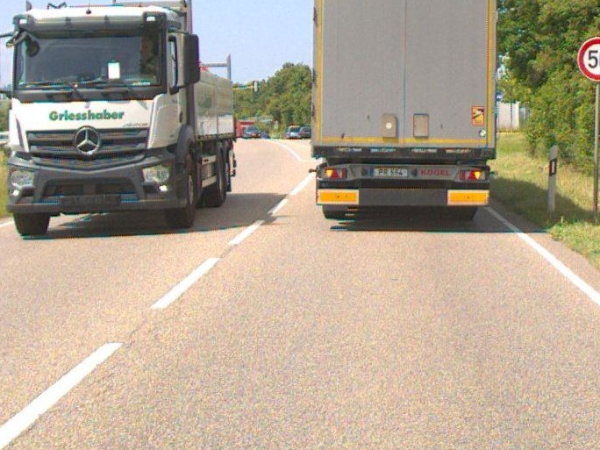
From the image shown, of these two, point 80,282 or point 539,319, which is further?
point 80,282

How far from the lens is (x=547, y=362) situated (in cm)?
901

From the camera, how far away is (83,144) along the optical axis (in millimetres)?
20704

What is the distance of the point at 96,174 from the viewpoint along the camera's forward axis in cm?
2068

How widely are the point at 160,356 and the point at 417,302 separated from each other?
10.6ft

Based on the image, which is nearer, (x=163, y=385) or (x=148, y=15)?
(x=163, y=385)

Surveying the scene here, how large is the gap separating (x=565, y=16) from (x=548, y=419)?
3394cm

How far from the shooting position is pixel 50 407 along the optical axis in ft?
25.8

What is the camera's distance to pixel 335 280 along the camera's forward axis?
13661 mm

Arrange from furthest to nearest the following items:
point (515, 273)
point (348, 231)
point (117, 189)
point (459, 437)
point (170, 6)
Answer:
point (170, 6) > point (117, 189) > point (348, 231) > point (515, 273) > point (459, 437)

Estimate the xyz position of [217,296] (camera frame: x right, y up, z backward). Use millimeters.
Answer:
(-713, -592, -12471)

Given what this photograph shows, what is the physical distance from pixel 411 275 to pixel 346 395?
20.2ft

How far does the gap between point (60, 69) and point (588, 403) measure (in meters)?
15.8

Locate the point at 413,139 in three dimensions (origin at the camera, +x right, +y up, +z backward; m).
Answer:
(1.51, 1.08, -18.81)

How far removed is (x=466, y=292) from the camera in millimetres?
12736

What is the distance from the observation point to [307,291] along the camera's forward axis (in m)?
12.8

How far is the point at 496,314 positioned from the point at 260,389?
11.6 ft

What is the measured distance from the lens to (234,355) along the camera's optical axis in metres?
9.48

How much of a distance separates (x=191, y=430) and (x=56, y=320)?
4486 millimetres

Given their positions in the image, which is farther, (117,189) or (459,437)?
(117,189)

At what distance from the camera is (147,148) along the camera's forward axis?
20.6 m

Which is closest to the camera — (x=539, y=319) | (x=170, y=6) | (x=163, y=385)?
(x=163, y=385)

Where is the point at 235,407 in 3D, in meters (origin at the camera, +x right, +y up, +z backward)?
(-0.34, -0.94, -7.84)
